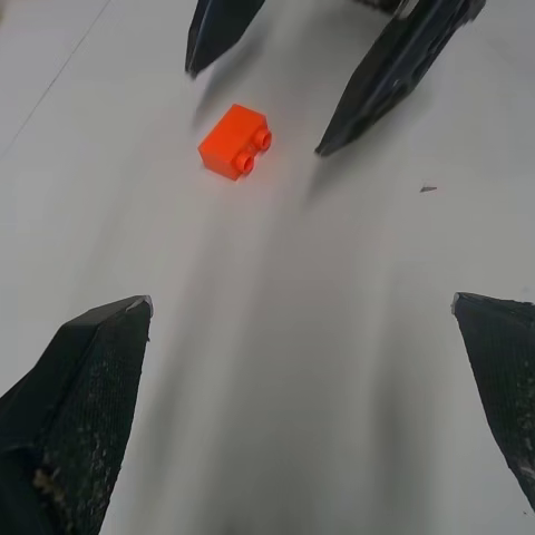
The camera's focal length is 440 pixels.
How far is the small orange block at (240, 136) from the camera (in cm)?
20.5
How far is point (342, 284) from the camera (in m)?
0.18
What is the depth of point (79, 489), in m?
0.07
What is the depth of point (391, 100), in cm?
15.2
